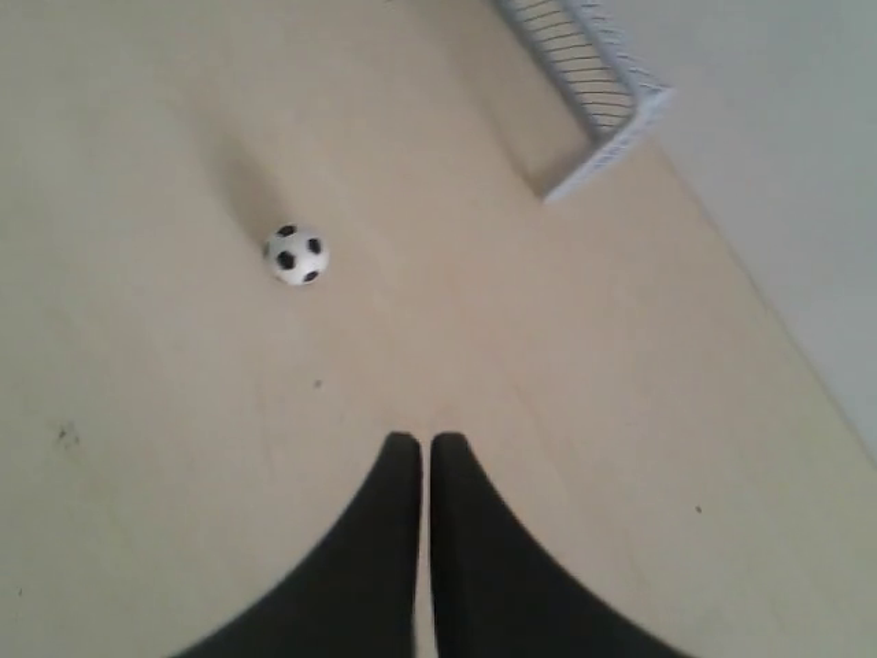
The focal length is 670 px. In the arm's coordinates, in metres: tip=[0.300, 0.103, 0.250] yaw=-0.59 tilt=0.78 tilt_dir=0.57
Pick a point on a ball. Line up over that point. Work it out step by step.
Ball: at (296, 252)
Where the gripper would land: (233, 519)
Gap right in the picture ≈ 0.013 m
Gap up in the picture ≈ 0.137 m
Picture right, in the arm's axes = (cos(yaw), sin(yaw)) = (cos(-0.59), sin(-0.59)) = (0.831, -0.556)
Picture up, in the arm's axes = (-sin(yaw), cos(yaw)) = (0.556, 0.831)
Move = gap right × picture right + gap up × picture up = 0.013 × (0.831, -0.556) + 0.137 × (0.556, 0.831) = (0.087, 0.107) m
New position = tip + move = (0.300, 0.103) + (0.087, 0.107) = (0.387, 0.210) m
Length of the move = √(0.087² + 0.107²) = 0.138 m
Lined up before moving (within 0.02 m)? 0.138 ≥ 0.02, so no
